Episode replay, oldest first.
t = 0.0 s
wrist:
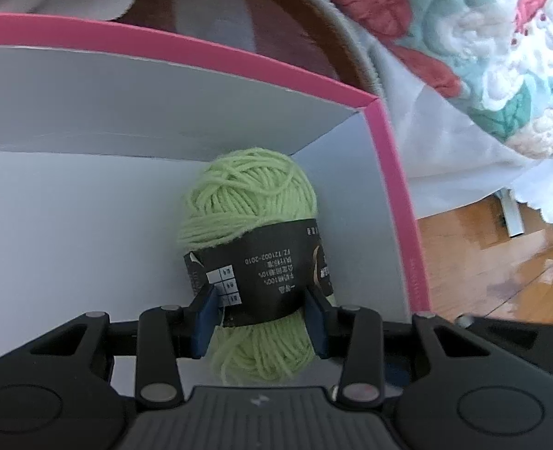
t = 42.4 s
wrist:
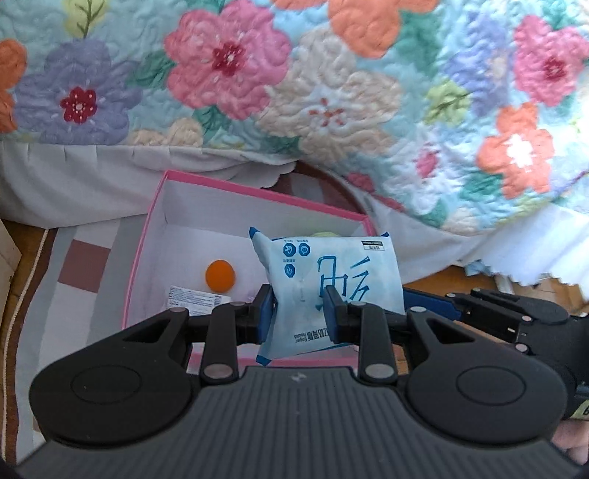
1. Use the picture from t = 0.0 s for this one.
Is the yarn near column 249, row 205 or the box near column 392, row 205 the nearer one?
the yarn
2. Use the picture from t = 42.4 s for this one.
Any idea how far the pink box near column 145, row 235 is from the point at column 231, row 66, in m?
0.211 m
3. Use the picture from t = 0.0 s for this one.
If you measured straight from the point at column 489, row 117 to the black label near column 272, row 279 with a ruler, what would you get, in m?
0.181 m
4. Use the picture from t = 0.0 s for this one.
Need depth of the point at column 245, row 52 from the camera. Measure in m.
0.125 m
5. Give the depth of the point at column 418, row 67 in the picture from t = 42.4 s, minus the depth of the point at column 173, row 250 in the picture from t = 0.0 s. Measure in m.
0.032 m
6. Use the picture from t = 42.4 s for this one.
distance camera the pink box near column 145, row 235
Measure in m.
0.247 m
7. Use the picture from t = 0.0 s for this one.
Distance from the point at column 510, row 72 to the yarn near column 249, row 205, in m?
0.181 m
